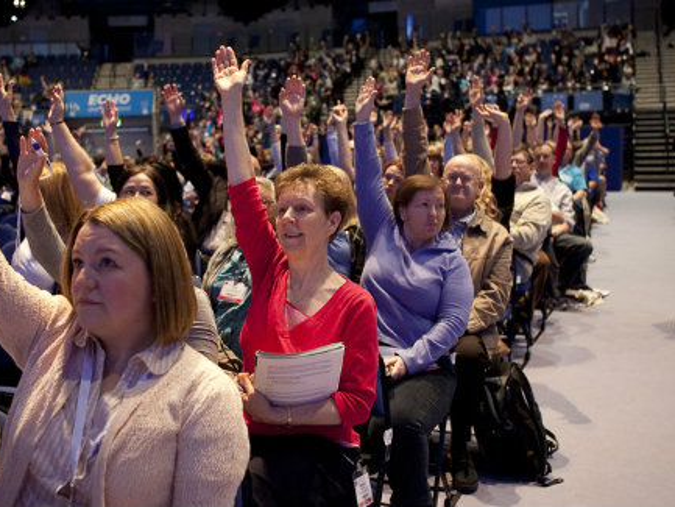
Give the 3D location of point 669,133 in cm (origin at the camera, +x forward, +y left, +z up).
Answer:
(1898, -789, 286)

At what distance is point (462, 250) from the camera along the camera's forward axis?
3715mm

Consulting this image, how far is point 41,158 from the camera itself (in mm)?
2009

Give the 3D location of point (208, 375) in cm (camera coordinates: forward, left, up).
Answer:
(149, 25, -24)

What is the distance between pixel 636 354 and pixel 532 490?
2.31 metres

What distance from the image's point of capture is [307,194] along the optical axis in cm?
237

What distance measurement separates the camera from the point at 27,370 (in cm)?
149

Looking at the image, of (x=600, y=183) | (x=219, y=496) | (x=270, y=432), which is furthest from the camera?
(x=600, y=183)

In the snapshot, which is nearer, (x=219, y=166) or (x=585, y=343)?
(x=219, y=166)

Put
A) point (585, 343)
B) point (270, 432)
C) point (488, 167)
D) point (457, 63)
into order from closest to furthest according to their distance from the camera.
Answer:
point (270, 432) < point (488, 167) < point (585, 343) < point (457, 63)

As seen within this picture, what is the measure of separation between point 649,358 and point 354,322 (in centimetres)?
370

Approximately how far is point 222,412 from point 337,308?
82cm

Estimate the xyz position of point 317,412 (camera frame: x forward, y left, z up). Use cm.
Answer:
(209, 6, -43)

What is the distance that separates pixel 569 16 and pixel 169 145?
17.5 meters

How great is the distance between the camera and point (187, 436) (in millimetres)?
1416

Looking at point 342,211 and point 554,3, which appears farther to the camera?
point 554,3

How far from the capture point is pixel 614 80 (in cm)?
1911

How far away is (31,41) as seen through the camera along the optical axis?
94.6 ft

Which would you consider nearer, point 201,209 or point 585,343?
point 201,209

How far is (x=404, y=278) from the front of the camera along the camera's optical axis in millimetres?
3079

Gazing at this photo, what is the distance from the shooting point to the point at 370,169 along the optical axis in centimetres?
331

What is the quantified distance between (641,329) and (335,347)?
4610 millimetres

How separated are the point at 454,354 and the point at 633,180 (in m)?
16.9
